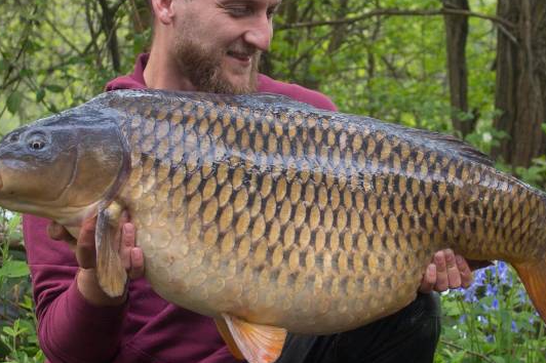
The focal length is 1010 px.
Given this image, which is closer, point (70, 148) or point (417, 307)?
point (70, 148)

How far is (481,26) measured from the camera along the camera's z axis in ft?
27.7

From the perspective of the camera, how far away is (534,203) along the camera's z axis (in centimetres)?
157

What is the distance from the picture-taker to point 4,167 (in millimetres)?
1308

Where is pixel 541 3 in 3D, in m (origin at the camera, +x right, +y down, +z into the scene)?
(1.21, -0.80, 4.50)

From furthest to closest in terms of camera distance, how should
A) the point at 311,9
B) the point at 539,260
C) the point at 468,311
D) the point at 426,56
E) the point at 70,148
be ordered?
the point at 426,56 → the point at 311,9 → the point at 468,311 → the point at 539,260 → the point at 70,148

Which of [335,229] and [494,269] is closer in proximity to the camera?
[335,229]

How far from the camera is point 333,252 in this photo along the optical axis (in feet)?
4.58

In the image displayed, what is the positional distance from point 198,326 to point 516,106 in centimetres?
320

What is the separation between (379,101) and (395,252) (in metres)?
4.31

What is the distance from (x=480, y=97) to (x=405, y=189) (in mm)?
5142

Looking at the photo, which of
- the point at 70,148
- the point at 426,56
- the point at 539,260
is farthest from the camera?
the point at 426,56

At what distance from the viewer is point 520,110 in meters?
4.60

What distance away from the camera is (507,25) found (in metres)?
4.58

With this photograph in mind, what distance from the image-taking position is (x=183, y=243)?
4.40 ft

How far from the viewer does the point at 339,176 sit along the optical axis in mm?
1429

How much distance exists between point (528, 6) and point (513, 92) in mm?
397

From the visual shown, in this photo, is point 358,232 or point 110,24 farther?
point 110,24

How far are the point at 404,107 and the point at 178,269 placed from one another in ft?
14.3

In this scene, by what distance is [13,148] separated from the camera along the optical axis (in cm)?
132

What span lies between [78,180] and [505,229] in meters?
0.66

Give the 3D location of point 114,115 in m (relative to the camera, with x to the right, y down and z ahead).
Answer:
(-0.21, -0.09, 1.37)

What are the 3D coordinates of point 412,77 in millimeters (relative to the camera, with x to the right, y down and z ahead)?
(975, -730, 7074)
